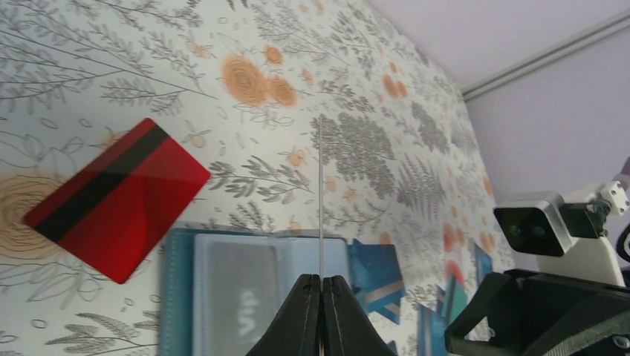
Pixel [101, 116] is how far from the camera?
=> around 179 millimeters
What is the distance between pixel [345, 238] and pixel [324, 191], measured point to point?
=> around 47 millimeters
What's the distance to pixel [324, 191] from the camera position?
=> around 297 millimeters
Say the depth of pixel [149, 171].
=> around 188 millimeters
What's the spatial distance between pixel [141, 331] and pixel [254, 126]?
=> around 160 millimeters
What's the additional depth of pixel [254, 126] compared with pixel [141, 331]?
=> around 100 millimeters
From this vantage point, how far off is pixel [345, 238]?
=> around 298 millimeters
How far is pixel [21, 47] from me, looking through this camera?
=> around 162 millimeters
